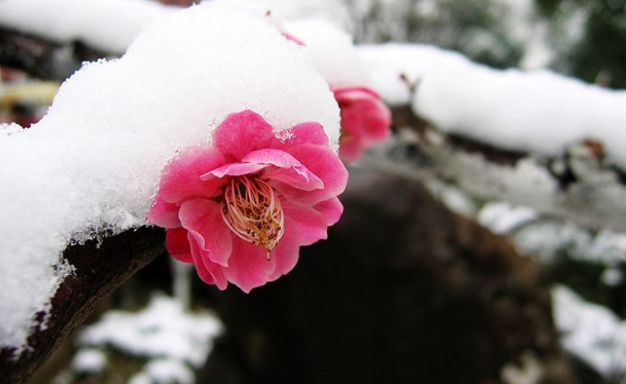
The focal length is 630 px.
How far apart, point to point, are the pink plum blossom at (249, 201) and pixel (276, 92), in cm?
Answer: 1.7 cm
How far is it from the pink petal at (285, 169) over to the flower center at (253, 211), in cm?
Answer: 0.8 cm
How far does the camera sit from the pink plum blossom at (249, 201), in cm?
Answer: 8.9 cm
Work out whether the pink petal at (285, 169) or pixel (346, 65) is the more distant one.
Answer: pixel (346, 65)
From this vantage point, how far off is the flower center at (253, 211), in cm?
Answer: 8.9 cm
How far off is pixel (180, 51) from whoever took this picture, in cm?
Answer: 9.8 cm
